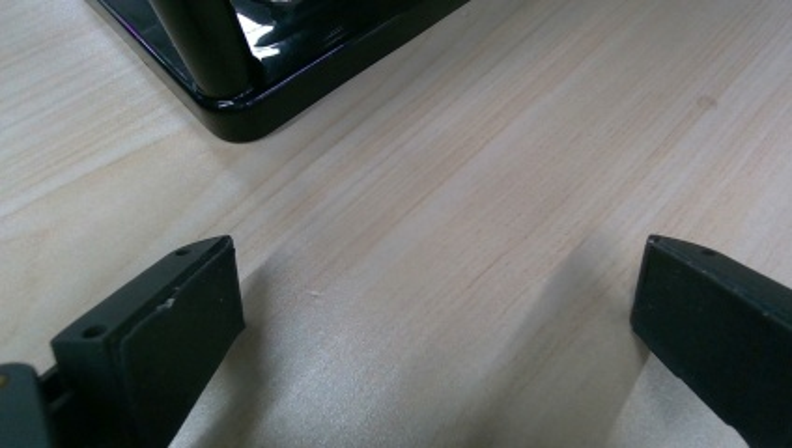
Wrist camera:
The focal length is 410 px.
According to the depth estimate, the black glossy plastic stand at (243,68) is 0.107 m from the camera.
